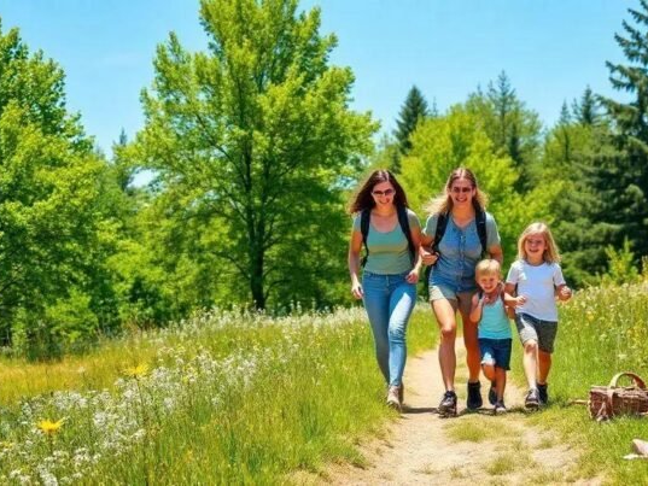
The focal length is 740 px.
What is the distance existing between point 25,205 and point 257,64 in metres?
9.15

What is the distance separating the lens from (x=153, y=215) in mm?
26767

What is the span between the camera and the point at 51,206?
2219 centimetres

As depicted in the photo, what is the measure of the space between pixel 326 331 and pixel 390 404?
458cm

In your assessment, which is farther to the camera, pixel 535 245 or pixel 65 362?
pixel 65 362

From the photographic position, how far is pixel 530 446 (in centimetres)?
593

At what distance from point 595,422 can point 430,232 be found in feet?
8.94

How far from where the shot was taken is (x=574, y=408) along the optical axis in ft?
21.8

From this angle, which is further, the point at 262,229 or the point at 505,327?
the point at 262,229

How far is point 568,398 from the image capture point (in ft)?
23.9

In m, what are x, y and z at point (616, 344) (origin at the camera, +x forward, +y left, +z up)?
(8.32, -3.37, -1.17)

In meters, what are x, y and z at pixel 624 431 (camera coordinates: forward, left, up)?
(5.05, -2.10, -1.32)

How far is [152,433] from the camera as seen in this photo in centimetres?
474

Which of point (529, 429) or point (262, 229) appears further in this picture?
point (262, 229)

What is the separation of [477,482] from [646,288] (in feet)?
22.6

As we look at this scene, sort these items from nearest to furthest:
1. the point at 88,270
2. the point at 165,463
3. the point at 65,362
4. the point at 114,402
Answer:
the point at 165,463, the point at 114,402, the point at 65,362, the point at 88,270

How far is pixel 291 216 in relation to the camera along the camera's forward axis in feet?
86.4

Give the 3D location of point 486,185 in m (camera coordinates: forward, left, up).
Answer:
(32.83, -7.33, 2.61)

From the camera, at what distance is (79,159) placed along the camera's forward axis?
80.5 feet

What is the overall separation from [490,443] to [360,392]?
1684 millimetres

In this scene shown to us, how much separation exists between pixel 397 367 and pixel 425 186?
2613cm

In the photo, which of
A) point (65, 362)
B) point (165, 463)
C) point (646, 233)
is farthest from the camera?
point (646, 233)

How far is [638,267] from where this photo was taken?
38.8 m
